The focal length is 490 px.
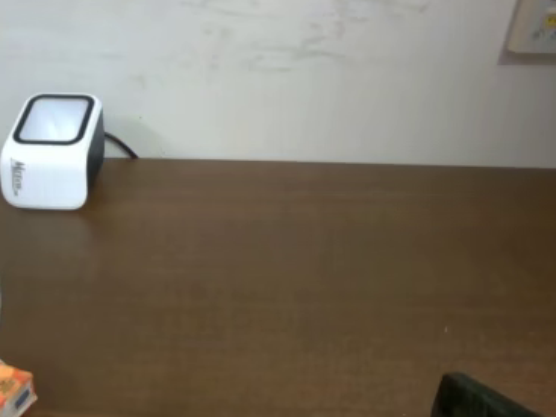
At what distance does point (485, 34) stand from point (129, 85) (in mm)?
410

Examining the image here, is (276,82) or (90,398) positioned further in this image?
(276,82)

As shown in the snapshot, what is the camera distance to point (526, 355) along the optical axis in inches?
14.42

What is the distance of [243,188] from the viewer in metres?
0.558

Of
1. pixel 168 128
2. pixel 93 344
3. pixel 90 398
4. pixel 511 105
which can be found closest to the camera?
pixel 90 398

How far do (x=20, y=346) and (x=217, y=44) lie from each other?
39.3cm

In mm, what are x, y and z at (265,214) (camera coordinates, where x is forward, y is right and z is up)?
(511, -14, -6)

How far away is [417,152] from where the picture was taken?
661 millimetres

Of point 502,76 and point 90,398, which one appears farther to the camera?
point 502,76

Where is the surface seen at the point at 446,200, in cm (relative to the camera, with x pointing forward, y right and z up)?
(57.8, 18.1, 0.8)

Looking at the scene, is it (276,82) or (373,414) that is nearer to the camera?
(373,414)

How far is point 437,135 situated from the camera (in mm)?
652

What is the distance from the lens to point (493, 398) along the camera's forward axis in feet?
0.281

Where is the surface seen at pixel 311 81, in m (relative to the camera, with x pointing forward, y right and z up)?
(0.598, 0.037, 0.150)

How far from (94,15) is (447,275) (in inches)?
17.73

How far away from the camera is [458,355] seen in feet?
1.172

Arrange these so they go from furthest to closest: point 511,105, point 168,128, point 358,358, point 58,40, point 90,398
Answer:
1. point 511,105
2. point 168,128
3. point 58,40
4. point 358,358
5. point 90,398

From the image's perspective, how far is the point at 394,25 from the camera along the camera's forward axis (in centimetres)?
57.9

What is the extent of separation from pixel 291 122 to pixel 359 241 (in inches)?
8.12

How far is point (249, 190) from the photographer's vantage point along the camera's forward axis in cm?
55.5

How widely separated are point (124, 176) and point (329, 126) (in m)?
0.259

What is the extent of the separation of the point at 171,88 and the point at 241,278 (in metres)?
0.282

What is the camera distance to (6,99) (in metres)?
0.560
